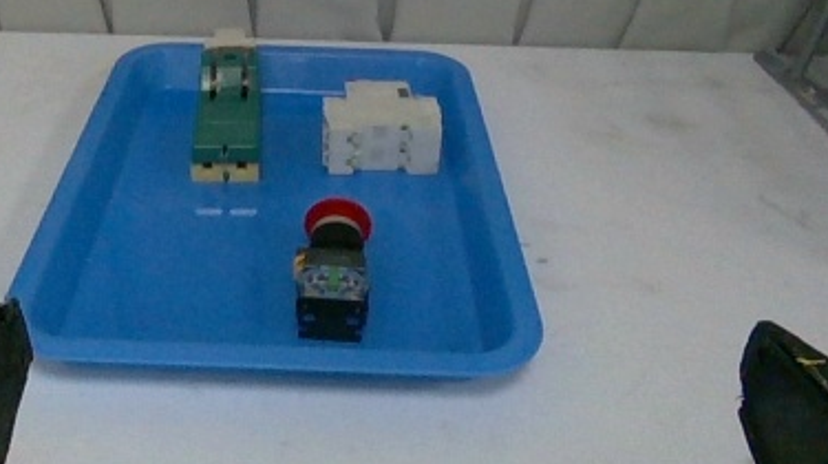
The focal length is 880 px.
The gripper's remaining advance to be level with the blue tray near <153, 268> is 0.32 metres.
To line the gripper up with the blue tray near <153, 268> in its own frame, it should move 0.09 metres left and 0.25 metres down.
